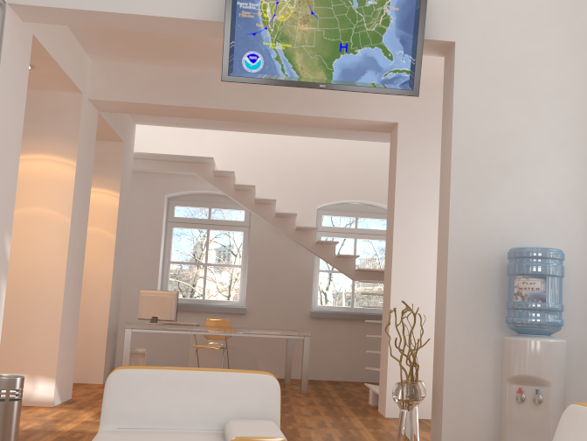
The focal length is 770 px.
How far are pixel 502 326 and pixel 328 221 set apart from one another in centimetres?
869

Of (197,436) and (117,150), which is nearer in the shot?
(197,436)

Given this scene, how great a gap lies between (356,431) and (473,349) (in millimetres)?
1754

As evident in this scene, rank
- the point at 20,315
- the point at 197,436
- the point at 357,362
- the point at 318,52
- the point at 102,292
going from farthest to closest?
the point at 357,362, the point at 102,292, the point at 20,315, the point at 318,52, the point at 197,436

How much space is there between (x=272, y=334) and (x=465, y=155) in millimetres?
5742

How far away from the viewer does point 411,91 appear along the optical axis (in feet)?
17.8

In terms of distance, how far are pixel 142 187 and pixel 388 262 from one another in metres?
5.02

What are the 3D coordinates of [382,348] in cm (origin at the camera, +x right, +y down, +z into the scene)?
(94, 135, 813)

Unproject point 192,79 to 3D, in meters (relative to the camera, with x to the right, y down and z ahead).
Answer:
(-1.02, -1.44, 7.96)

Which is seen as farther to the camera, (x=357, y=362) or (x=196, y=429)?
(x=357, y=362)

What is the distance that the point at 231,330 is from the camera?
9.50 meters

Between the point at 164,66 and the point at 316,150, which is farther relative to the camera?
the point at 316,150

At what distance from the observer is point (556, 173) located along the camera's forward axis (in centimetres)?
547

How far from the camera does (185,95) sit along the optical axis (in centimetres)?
794

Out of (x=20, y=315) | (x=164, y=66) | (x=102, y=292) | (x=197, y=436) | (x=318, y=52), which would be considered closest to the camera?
(x=197, y=436)

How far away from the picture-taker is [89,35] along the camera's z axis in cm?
720

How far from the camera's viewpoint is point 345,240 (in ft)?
45.7

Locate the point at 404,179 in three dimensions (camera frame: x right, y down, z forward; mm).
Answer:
(1148, -418, 7922)

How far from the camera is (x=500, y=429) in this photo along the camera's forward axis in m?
5.02

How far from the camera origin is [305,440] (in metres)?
6.06

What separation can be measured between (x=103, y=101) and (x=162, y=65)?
70cm

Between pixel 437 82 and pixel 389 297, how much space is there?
7.40ft

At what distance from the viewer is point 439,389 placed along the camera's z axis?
5371mm
